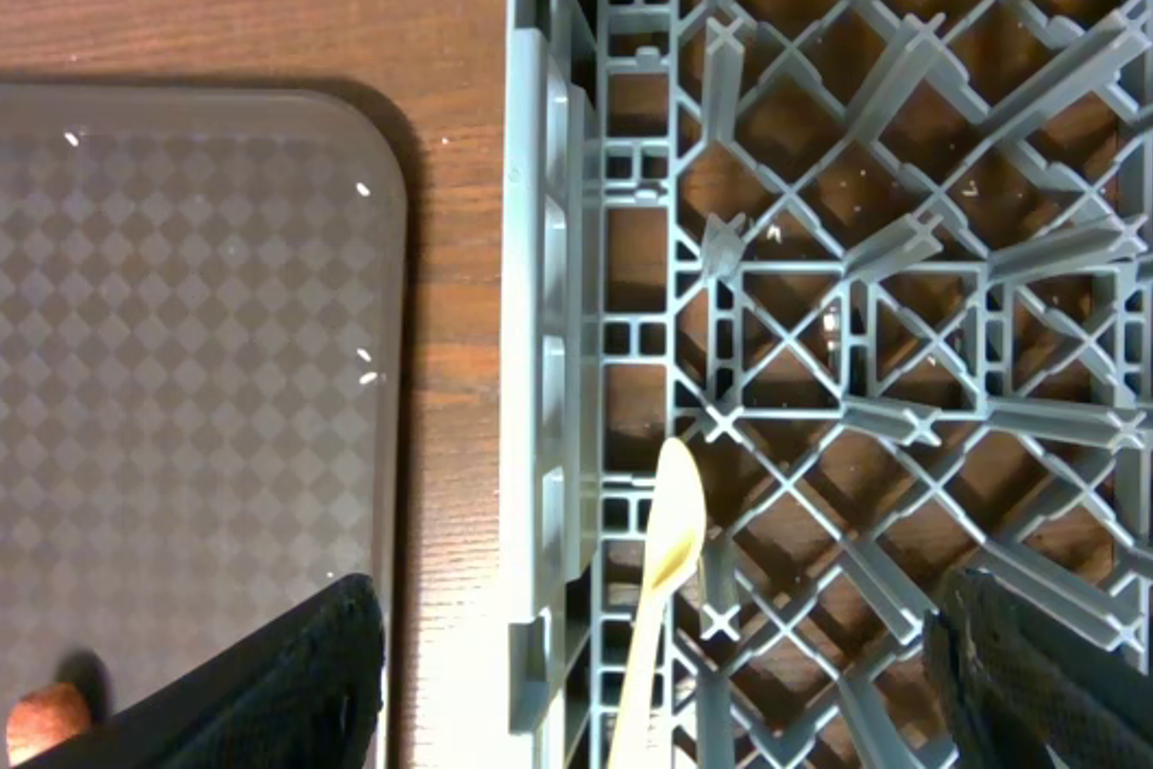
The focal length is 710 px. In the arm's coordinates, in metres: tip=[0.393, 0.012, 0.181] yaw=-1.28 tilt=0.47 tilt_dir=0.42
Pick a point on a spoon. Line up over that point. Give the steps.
Spoon: at (678, 495)
Spot straight below the gripper: (675, 489)
Gap right in the image ≈ 0.001 m
Gap up in the image ≈ -0.002 m
Image right, in the arm's axes = (cos(yaw), sin(yaw)) = (cos(-1.28), sin(-1.28)) = (0.287, -0.958)
Image up, in the arm's axes = (-sin(yaw), cos(yaw)) = (0.958, 0.287)
Move = gap right × image right + gap up × image up = 0.001 × (0.287, -0.958) + (-0.002) × (0.958, 0.287) = (-0.002, -0.002) m
Target = tip + move = (0.393, 0.012) + (-0.002, -0.002) = (0.391, 0.010) m
Length of the move = √((-0.002)² + (-0.002)²) = 0.003 m
Lined up already (within 0.02 m)? 0.003 < 0.02, so yes
